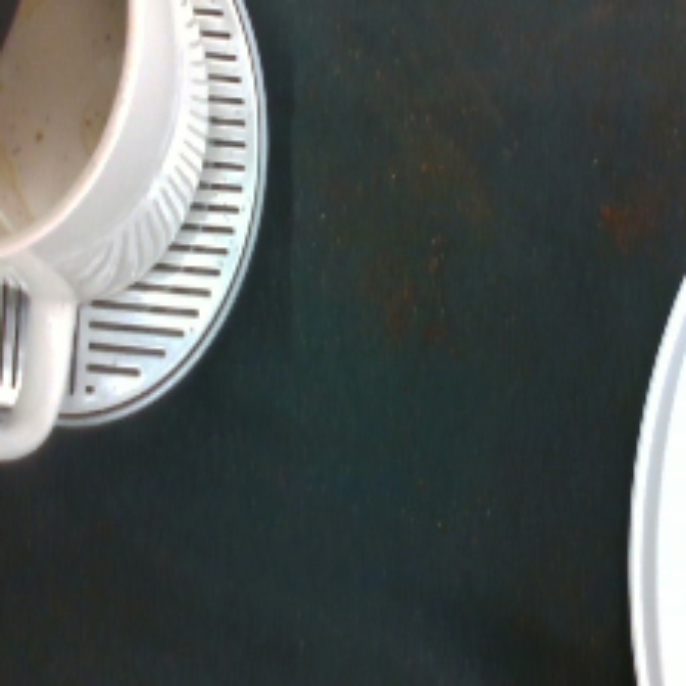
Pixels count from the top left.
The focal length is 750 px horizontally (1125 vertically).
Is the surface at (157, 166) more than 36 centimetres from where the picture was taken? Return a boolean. false
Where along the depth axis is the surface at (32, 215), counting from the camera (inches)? I'd estimate 11.4 inches.
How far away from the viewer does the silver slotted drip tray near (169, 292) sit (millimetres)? I'd estimate 298 millimetres.
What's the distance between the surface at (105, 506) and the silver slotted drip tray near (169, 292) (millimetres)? My estimate is 69 millimetres.
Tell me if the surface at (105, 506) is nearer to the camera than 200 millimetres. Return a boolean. false
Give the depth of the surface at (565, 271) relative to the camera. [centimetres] Estimated at 32.3 centimetres.
